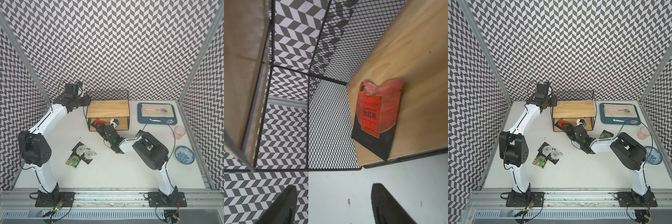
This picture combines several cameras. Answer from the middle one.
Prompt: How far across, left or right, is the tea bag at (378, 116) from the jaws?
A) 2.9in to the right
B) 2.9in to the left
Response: A

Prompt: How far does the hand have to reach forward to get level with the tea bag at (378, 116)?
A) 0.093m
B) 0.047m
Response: A

